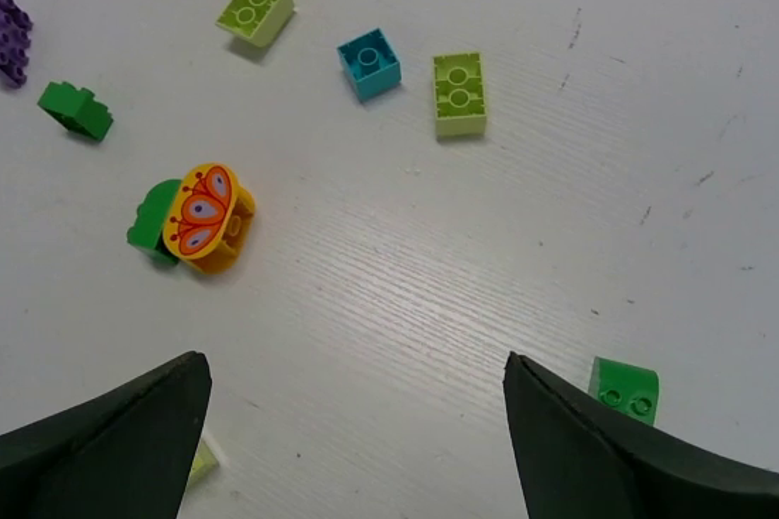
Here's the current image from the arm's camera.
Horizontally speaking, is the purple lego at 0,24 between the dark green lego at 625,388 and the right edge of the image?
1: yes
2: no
2
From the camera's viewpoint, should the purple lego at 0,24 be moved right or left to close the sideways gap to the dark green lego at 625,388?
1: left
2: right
2
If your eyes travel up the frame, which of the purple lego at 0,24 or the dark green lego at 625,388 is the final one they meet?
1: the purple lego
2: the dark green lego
1
